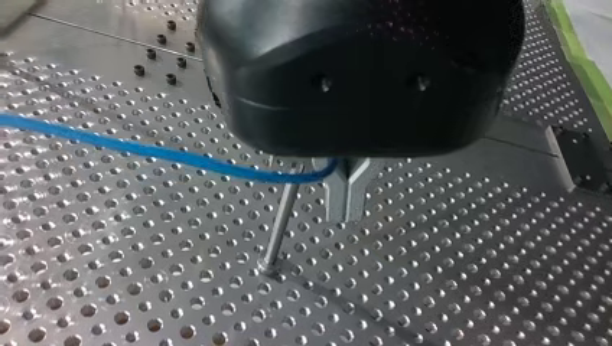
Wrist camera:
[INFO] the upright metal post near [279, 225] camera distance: 11 in
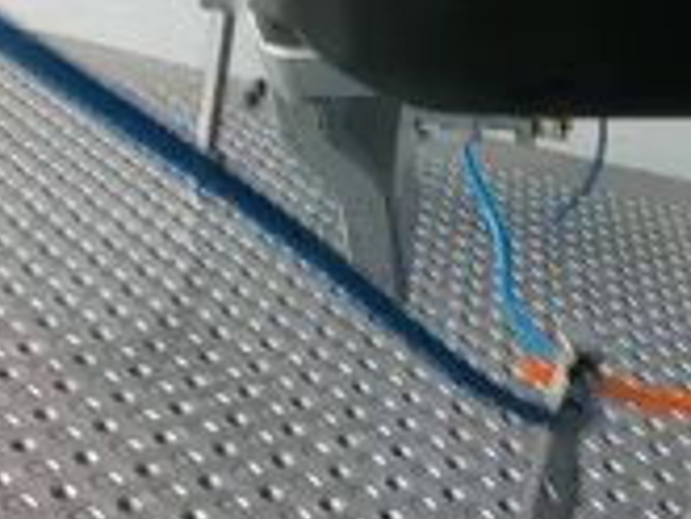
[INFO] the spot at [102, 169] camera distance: 26 in
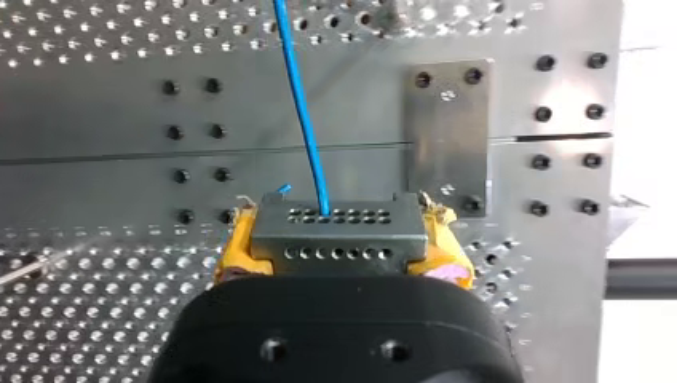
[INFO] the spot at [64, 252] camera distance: 15 in
